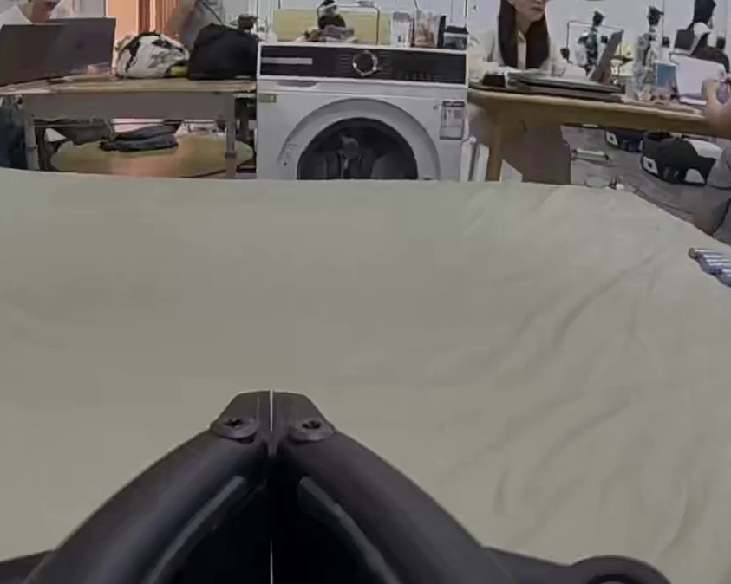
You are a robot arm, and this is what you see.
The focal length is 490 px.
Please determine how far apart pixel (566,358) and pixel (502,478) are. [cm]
17.6 cm
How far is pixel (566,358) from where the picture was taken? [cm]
46.6 cm
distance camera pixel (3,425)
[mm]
295 mm
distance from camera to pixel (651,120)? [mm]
1300 mm
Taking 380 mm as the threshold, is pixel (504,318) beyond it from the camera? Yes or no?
yes
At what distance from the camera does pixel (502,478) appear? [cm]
33.3 cm
